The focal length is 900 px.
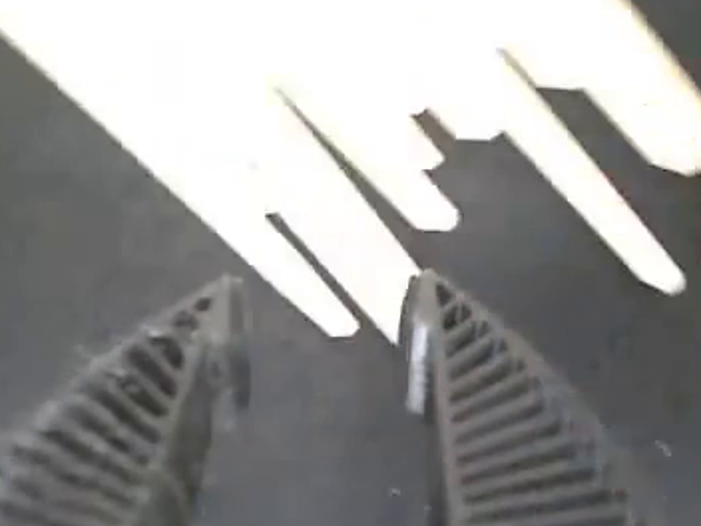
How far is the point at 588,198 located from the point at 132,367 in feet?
0.36

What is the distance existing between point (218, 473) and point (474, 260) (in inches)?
2.67

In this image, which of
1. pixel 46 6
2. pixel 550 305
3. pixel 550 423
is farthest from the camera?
pixel 550 305

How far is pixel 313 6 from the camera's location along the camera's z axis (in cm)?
16.9

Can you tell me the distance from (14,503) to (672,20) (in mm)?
153

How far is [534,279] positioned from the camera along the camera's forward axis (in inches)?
7.48

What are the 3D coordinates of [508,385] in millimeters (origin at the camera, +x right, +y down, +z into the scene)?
(19, 14, 109)

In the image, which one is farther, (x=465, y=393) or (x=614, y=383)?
(x=614, y=383)

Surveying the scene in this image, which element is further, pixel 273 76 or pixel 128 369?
pixel 273 76

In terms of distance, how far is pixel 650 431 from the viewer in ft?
0.66

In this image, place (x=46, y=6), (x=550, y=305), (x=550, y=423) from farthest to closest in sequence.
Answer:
1. (x=550, y=305)
2. (x=46, y=6)
3. (x=550, y=423)

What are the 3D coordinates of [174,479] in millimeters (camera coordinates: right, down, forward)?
(-20, 25, 105)

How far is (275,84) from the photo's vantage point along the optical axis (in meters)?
0.17

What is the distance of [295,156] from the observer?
175 mm

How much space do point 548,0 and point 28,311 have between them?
0.387 ft

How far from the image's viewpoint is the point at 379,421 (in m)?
0.19

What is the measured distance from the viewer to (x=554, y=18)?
0.18 metres

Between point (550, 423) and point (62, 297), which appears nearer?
point (550, 423)

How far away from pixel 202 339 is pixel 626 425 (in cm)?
11.6

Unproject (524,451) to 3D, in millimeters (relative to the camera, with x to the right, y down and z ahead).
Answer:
(18, 20, 99)

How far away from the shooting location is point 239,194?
0.17 m

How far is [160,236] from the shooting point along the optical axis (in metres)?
0.17

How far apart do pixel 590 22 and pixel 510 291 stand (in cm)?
5.6
